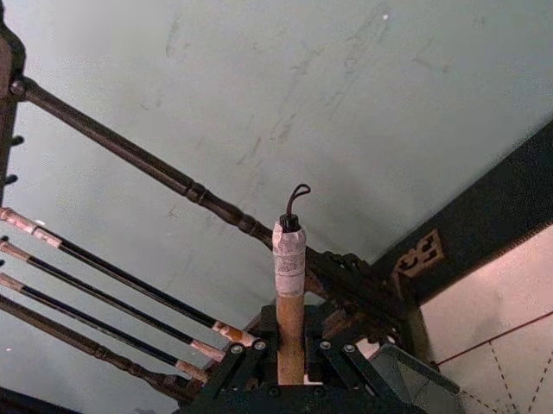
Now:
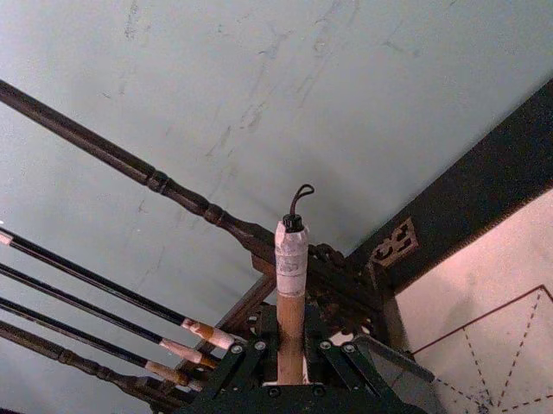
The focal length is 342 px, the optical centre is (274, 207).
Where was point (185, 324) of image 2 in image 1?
[216, 327]
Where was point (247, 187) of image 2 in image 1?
[275, 195]
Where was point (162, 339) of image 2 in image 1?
[192, 340]
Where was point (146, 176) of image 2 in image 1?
[185, 187]
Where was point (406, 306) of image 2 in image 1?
[432, 317]
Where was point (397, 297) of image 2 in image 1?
[422, 307]
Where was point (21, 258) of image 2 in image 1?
[58, 257]
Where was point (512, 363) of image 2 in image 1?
[540, 379]
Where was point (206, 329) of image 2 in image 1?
[235, 333]
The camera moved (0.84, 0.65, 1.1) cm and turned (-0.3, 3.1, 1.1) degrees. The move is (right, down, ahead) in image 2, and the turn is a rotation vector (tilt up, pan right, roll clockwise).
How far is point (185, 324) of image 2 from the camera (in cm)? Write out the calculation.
Same point in image 1: (216, 327)
Lens distortion: small
Corrected for the turn = (216, 327) rotated by (0.3, -3.1, -1.1) degrees = (199, 328)
Shift in x = 199 - 185 = 14 px
Pixels from centre = 199 - 274 = -75 px
Depth = (focal length * move right - pixels from centre * move ahead) / shift = (342 * 0.84 - (-75) * 1.1) / 14 = (287.28 - (-82.5)) / 14 = 369.78 / 14 = 26.4 cm
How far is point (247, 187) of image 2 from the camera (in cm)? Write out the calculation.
Same point in image 1: (275, 195)
Lens distortion: small
Corrected for the turn = (275, 195) rotated by (0.3, -3.1, -1.1) degrees = (256, 193)
Shift in x = 256 - 247 = 9 px, too small to triangulate
Estimated depth: about 34.6 cm
